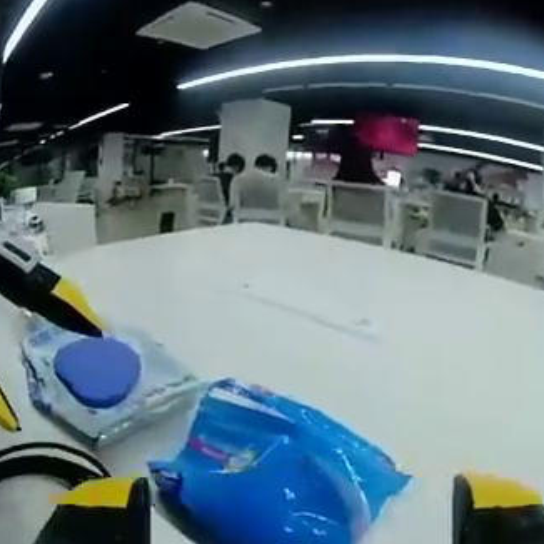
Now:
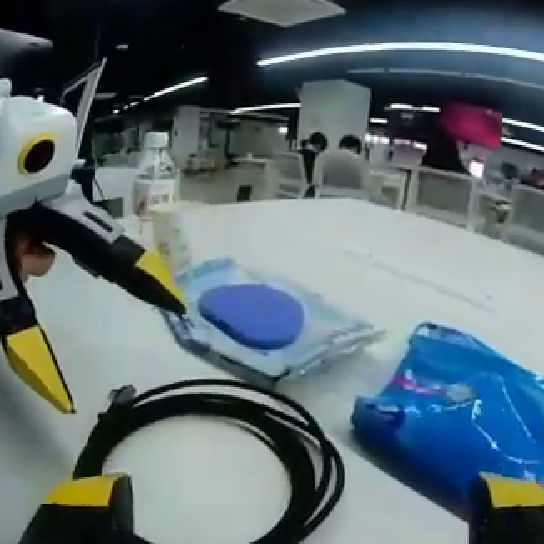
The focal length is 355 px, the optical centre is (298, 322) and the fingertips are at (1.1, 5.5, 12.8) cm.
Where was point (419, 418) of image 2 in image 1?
[197, 484]
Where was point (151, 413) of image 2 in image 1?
out of view
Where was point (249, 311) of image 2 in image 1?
[90, 368]
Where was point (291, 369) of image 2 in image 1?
[105, 431]
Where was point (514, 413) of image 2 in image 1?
[297, 479]
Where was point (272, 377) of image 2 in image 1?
[93, 439]
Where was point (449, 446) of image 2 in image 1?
[231, 511]
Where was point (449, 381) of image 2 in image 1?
[239, 444]
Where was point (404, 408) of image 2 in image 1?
[183, 474]
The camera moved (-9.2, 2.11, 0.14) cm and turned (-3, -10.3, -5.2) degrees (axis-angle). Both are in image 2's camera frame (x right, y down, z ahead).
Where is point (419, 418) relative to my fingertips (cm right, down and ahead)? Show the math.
In image 1: (197, 484)
Lens distortion: too large to triangulate
Depth by eye ≈ 17.5 cm
Right of the camera ≈ 6.4 cm
Down from the camera ≈ 5.0 cm
Offset = (right, down, depth) − fingertips = (6.4, 5.0, 17.5) − (1.1, 5.5, 12.8) = (5.3, -0.5, 4.7) cm
Between the fingers? no
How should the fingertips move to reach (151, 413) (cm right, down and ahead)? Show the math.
In image 1: out of view, so can't triangulate
Depth by eye ≈ 19.6 cm
Right of the camera ≈ -8.9 cm
Down from the camera ≈ 5.4 cm
Offset = (right, down, depth) − fingertips = (-8.9, 5.4, 19.6) − (1.1, 5.5, 12.8) = (-10.0, -0.1, 6.8) cm
Between the fingers? no
